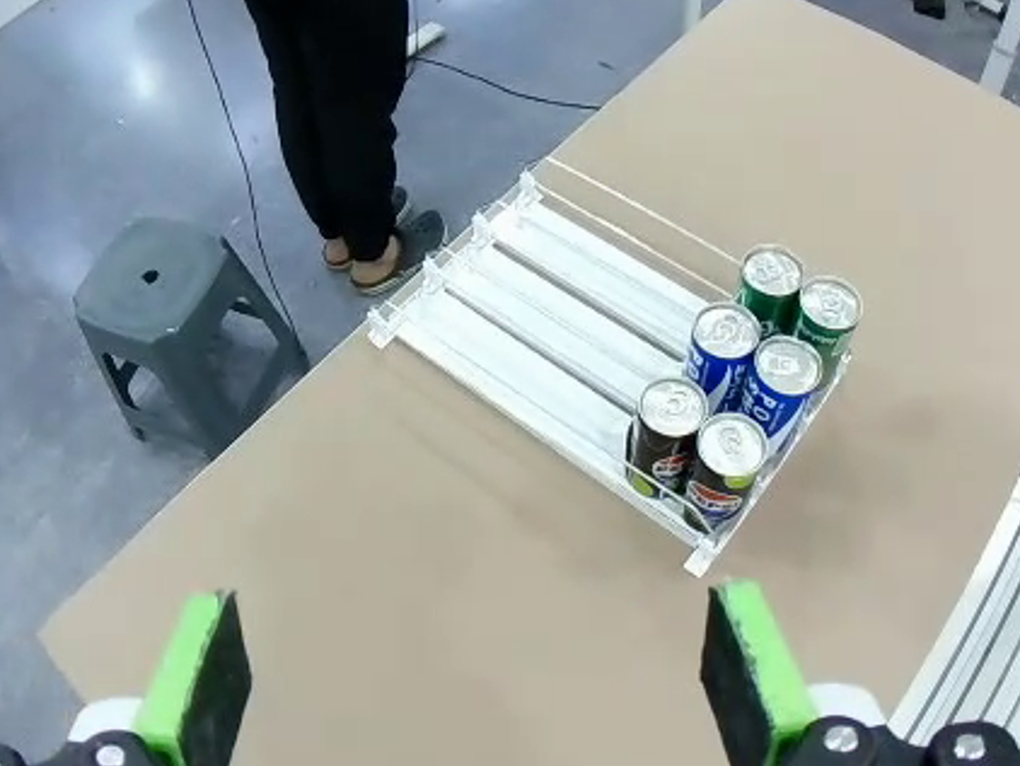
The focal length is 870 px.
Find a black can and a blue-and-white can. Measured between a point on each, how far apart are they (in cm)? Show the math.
Black can: at (670, 411), depth ~ 62.1 cm
Blue-and-white can: at (723, 344), depth ~ 62.7 cm
Offset across the image ~ 6.4 cm
Depth offset = 62.7 - 62.1 = 0.6 cm
Straight-line distance = sqrt(offset across the image**2 + depth offset**2) = sqrt(6.4**2 + 0.6**2) = 6.4 cm
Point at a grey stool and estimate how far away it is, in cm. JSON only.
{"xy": [160, 291], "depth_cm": 148.3}
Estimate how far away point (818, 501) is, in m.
0.698
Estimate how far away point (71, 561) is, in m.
1.628
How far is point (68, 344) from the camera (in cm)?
194.1
